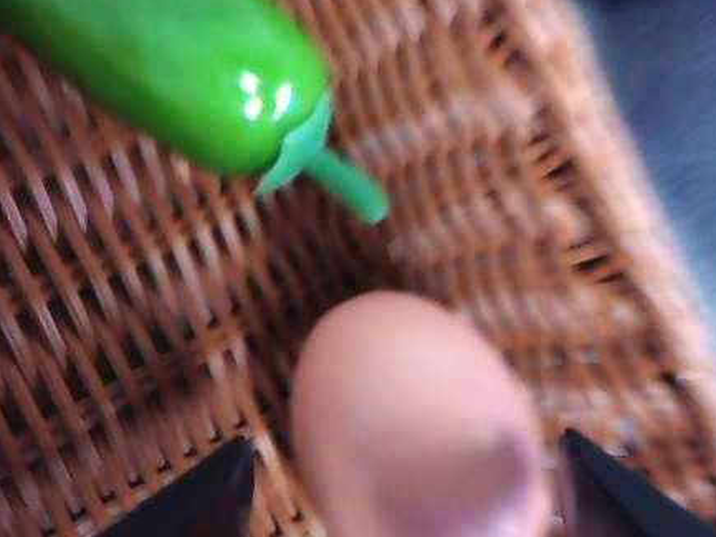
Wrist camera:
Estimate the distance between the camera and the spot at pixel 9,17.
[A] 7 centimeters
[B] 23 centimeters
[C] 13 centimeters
C
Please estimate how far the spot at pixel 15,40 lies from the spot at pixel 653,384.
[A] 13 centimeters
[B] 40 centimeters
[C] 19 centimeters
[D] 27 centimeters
A
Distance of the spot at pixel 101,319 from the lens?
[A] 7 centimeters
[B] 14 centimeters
B
